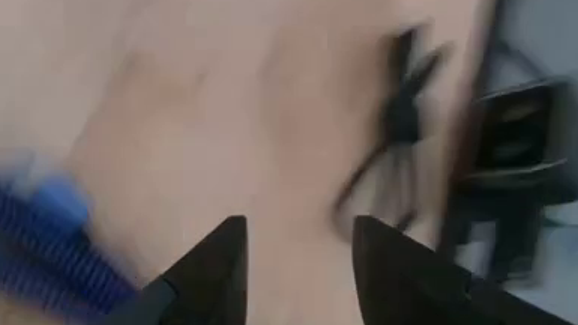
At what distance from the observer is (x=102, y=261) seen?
0.139 m

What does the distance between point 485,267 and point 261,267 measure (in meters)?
0.094

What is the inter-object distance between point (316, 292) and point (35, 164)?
0.107 meters

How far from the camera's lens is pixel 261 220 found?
17.6 centimetres

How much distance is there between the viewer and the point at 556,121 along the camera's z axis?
198 millimetres

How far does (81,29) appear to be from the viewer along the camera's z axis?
15.2cm

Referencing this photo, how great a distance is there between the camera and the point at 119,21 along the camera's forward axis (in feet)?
0.523

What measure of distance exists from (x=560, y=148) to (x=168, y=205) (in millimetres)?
148

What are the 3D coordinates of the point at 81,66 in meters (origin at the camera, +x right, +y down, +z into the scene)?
(-0.066, -0.030, 0.151)

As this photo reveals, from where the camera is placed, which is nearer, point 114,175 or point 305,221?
point 114,175

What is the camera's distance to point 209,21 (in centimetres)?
17.8

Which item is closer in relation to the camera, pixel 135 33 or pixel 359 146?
pixel 135 33

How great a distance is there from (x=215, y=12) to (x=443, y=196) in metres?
0.130

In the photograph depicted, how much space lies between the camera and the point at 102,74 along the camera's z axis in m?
0.154

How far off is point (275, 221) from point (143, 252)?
0.050m

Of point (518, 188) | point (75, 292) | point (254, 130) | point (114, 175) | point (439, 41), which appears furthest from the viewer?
point (439, 41)

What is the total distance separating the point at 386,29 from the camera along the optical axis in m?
0.227

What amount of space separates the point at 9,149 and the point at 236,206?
75 millimetres

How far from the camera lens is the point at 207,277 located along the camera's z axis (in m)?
0.075

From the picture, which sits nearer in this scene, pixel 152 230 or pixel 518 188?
pixel 152 230

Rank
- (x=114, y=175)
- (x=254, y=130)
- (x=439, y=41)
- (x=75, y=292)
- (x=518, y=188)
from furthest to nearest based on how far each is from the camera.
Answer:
1. (x=439, y=41)
2. (x=518, y=188)
3. (x=254, y=130)
4. (x=114, y=175)
5. (x=75, y=292)

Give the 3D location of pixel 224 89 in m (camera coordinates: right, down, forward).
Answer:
(-0.024, -0.027, 0.177)

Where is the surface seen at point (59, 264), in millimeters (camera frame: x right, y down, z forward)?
(-63, 28, 130)
